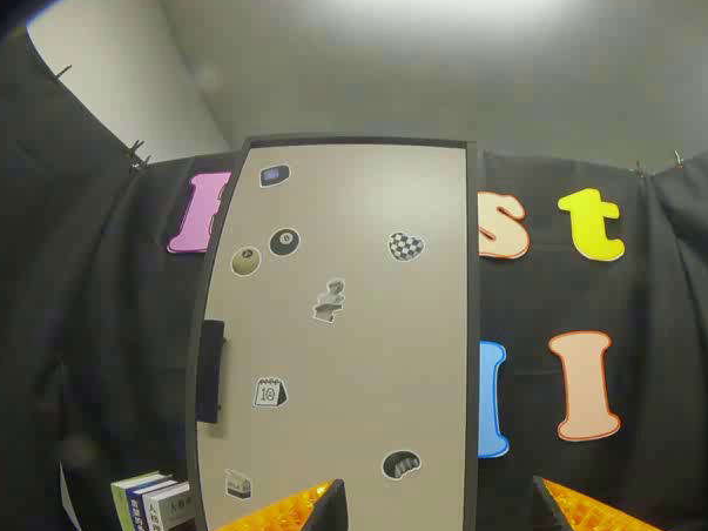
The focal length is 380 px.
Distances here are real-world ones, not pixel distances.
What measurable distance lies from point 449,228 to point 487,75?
1.80 meters

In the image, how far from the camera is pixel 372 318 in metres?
0.47

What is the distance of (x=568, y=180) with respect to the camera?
1052 mm

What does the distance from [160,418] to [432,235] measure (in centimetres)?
89.9

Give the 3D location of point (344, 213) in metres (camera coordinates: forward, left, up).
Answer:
(0.543, 0.016, 0.085)

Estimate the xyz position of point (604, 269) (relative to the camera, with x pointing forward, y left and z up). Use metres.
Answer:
(0.904, -0.679, 0.012)

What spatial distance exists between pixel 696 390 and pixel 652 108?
73.80 inches

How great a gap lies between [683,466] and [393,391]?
0.81m

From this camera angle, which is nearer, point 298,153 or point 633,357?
point 298,153

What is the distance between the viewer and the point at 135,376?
94.4 centimetres

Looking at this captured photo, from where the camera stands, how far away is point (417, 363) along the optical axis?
1.456 ft

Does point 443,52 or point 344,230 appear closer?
point 344,230

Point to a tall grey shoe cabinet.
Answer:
(339, 365)

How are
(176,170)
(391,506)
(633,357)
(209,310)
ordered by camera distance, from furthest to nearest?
1. (176,170)
2. (633,357)
3. (209,310)
4. (391,506)

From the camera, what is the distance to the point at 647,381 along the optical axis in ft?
2.35

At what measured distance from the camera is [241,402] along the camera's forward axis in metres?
0.45

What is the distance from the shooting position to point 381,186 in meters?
0.56

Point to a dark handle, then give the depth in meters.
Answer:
(210, 371), 0.461 meters

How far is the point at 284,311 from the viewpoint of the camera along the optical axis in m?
0.49
